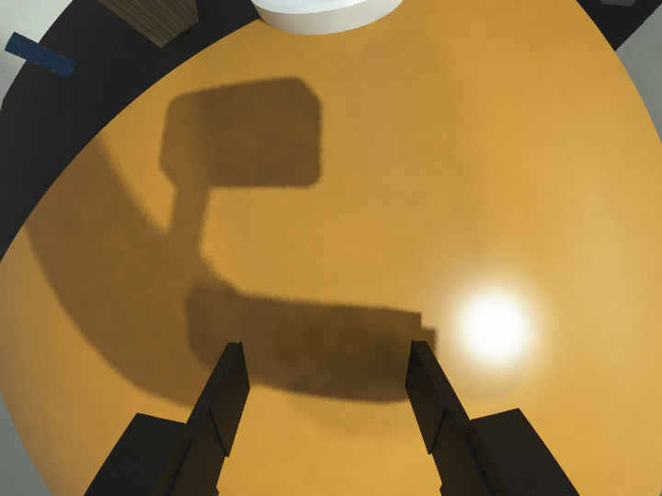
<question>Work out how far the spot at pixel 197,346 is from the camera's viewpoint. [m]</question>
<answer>approximately 0.133 meters</answer>
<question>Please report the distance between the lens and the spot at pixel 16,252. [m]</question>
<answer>approximately 0.193 meters</answer>
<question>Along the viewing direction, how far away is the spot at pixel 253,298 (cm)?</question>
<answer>approximately 12.6 centimeters</answer>
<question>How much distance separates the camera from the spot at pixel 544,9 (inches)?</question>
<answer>approximately 3.7 inches</answer>
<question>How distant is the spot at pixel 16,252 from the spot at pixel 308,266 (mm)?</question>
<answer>approximately 355 millimeters</answer>
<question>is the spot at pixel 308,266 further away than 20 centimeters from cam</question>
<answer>no</answer>
